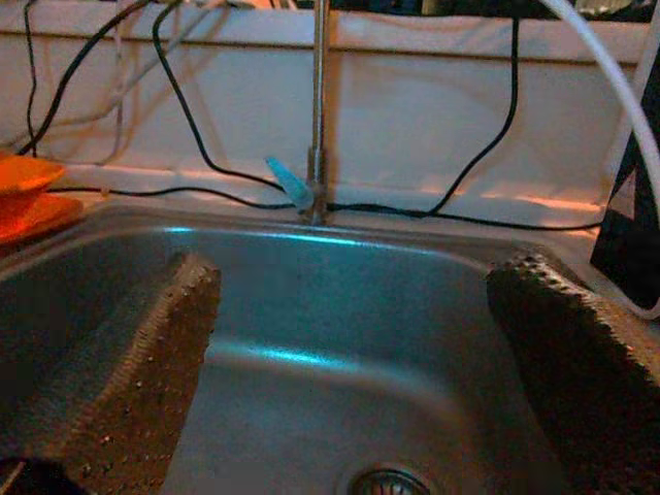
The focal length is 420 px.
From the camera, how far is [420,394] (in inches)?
16.97

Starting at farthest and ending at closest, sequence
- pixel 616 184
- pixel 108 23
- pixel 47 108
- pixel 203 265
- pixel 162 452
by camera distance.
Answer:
pixel 47 108, pixel 108 23, pixel 616 184, pixel 203 265, pixel 162 452

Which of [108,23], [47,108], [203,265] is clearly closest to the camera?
[203,265]

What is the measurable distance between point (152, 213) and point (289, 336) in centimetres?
21.1

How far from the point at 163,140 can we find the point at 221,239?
0.16m

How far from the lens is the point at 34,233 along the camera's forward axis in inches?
15.25

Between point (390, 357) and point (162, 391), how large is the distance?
1.326 ft

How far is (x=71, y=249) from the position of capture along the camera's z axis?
39.9 cm

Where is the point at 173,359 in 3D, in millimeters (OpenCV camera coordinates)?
(-27, 21, 72)

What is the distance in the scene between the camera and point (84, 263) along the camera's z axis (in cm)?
40.6

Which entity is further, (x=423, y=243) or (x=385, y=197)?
(x=385, y=197)

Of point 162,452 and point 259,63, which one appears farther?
point 259,63

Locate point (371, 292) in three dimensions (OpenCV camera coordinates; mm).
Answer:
(46, 53, 438)

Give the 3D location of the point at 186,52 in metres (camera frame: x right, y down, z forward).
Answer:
(-0.158, -0.211, 0.460)

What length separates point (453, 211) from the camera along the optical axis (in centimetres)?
49.4

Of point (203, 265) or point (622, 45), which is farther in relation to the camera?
point (622, 45)

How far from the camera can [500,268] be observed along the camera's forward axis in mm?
96

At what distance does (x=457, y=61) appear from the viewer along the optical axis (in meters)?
0.43

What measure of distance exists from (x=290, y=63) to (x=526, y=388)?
1.427 ft

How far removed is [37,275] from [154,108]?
235 mm

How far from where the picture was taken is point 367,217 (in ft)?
1.62

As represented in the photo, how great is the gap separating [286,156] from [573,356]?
44.6 centimetres

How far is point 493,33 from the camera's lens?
0.41 m
